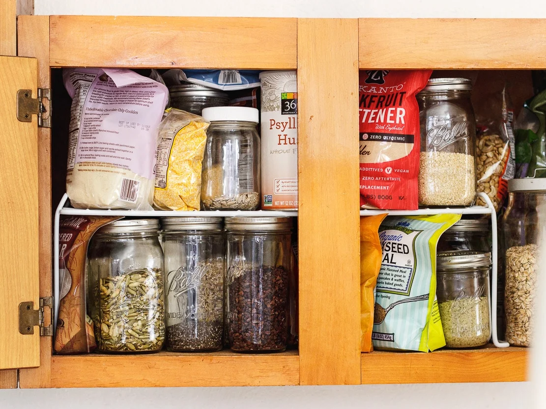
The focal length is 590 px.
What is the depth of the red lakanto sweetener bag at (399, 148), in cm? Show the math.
Edge pixels: (395, 70), (392, 209)
True span: about 24.5 cm
Span in the image = sqrt((395 - 392)^2 + (209 - 70)^2) = 139 px
Depth = focal length * true span / span in the image = 590 * 24.5 / 139 = 104.0 cm
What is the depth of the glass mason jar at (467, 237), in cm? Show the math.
Edge pixels: (437, 245), (490, 246)
True span: about 10.1 cm
Span in the image = sqrt((490 - 437)^2 + (246 - 245)^2) = 53 px
Depth = focal length * true span / span in the image = 590 * 10.1 / 53 = 112.4 cm
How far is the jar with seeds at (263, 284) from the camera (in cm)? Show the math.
Edge pixels: (258, 216), (258, 352)
True span: about 23.8 cm
Span in the image = 352 - 216 = 136 px
Depth = focal length * true span / span in the image = 590 * 23.8 / 136 = 103.2 cm
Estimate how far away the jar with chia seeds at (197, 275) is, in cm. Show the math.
Edge pixels: (192, 216), (192, 351)
True span: about 23.9 cm
Span in the image = 351 - 216 = 135 px
Depth = focal length * true span / span in the image = 590 * 23.9 / 135 = 104.5 cm
